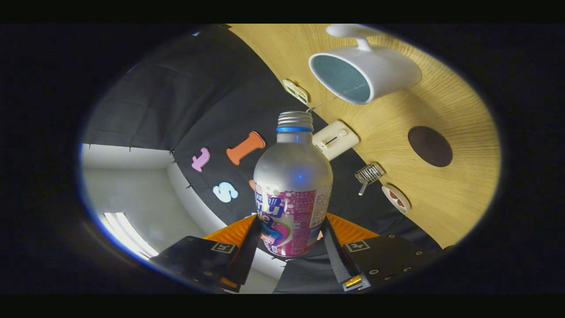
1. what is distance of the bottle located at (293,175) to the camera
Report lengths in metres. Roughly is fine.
0.09 m
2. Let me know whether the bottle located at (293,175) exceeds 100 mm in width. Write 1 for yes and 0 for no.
0
